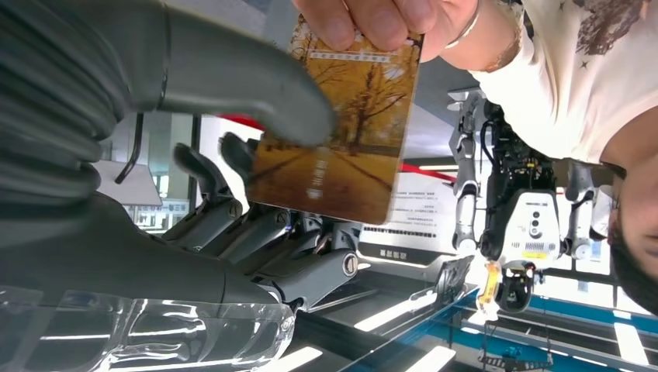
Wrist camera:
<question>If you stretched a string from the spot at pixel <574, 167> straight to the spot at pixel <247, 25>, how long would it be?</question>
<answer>About 2.08 metres apart.</answer>
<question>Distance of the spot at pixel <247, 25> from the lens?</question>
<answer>2.14 metres, roughly.</answer>
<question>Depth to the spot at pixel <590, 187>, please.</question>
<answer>That's 1.68 metres.</answer>
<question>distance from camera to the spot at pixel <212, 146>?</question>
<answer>The spot at pixel <212, 146> sits about 3.73 metres away.</answer>
